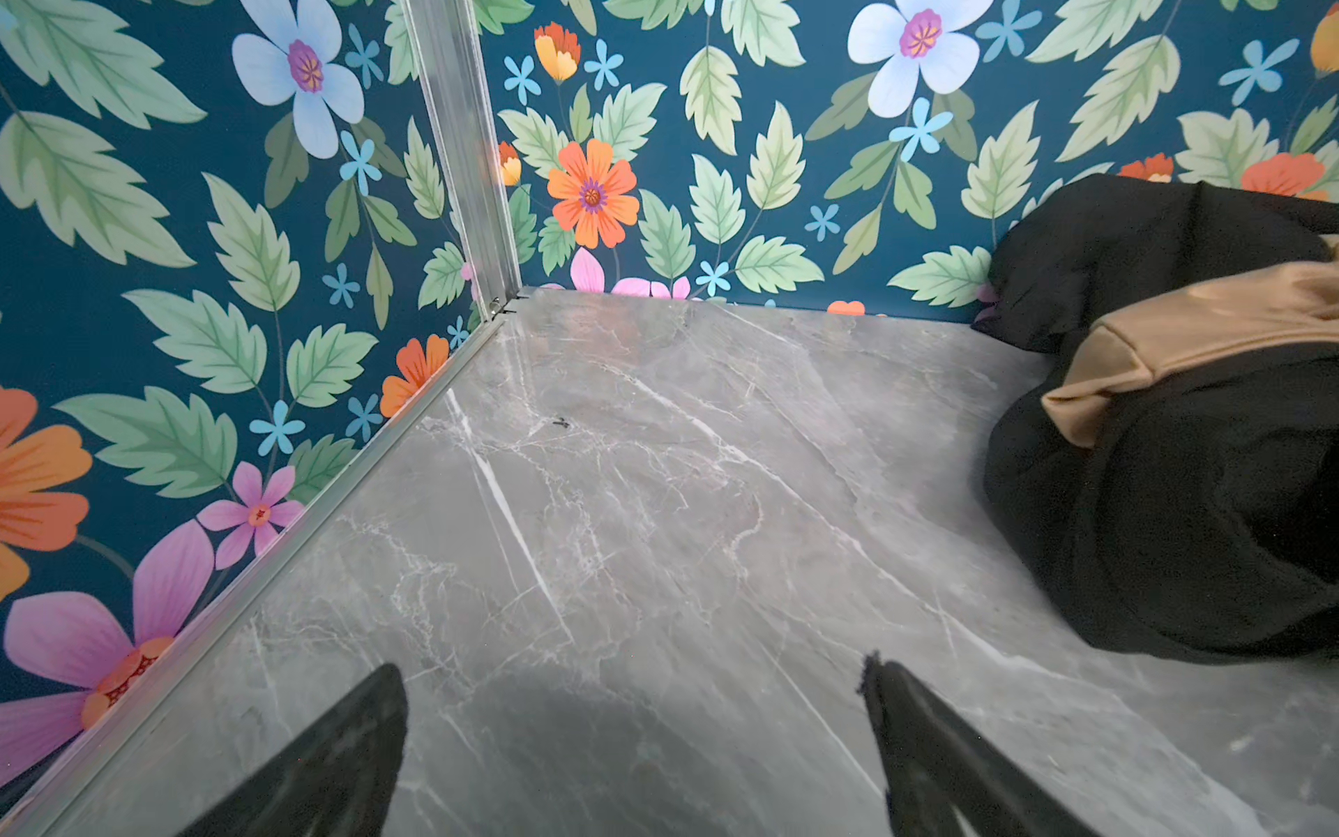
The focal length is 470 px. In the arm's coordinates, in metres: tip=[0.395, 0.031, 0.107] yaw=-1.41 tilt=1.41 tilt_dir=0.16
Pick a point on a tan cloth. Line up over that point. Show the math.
Tan cloth: at (1151, 350)
Where the gripper would land: below the picture
Gap right in the picture ~ 0.212 m
Gap up in the picture ~ 0.122 m
Picture right, in the arm's axes = (cos(yaw), sin(yaw)) = (cos(-1.41), sin(-1.41)) = (0.160, -0.987)
Picture up, in the arm's axes = (-sin(yaw), cos(yaw)) = (0.987, 0.160)
Move = gap right * picture right + gap up * picture up = 0.212 * (0.160, -0.987) + 0.122 * (0.987, 0.160) = (0.154, -0.190) m
New position = tip + move = (0.395, 0.031) + (0.154, -0.190) = (0.549, -0.159) m
Distance to move = sqrt(0.154**2 + (-0.190)**2) = 0.245 m
Lined up before the move (within 0.02 m)? 0.245 >= 0.02, so no
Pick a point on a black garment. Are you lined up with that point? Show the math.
Black garment: at (1174, 533)
Where the gripper would land: below the picture
Gap right in the picture ~ 0.166 m
Gap up in the picture ~ 0.049 m
Picture right, in the arm's axes = (cos(yaw), sin(yaw)) = (cos(-1.41), sin(-1.41)) = (0.160, -0.987)
Picture up, in the arm's axes = (-sin(yaw), cos(yaw)) = (0.987, 0.160)
Move = gap right * picture right + gap up * picture up = 0.166 * (0.160, -0.987) + 0.049 * (0.987, 0.160) = (0.075, -0.156) m
New position = tip + move = (0.395, 0.031) + (0.075, -0.156) = (0.470, -0.125) m
Distance to move = sqrt(0.075**2 + (-0.156)**2) = 0.173 m
Lined up (within 0.02 m)? 0.173 >= 0.02, so no
